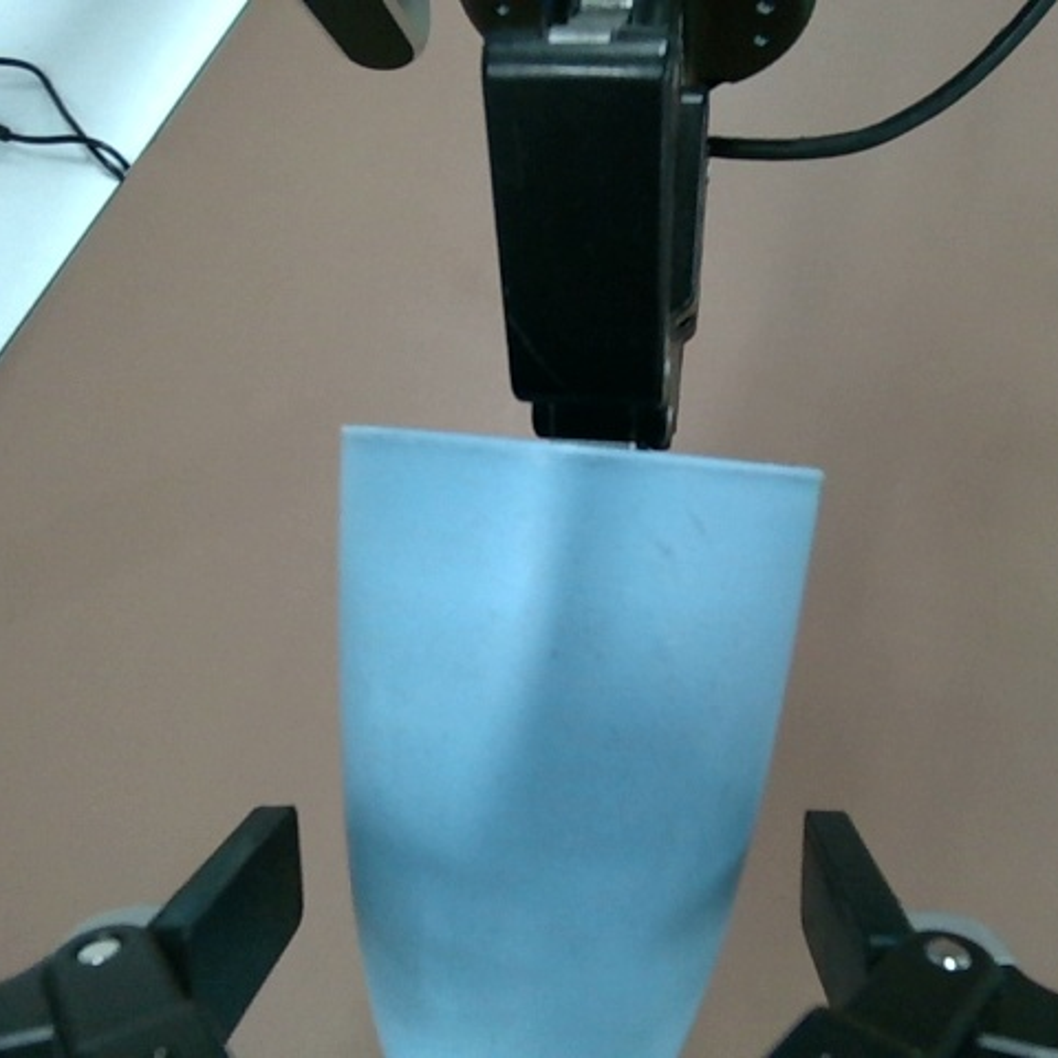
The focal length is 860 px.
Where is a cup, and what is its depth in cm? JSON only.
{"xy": [565, 706], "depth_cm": 13.9}
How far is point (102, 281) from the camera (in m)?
0.676
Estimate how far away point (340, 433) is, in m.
0.650
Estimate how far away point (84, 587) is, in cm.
59.6
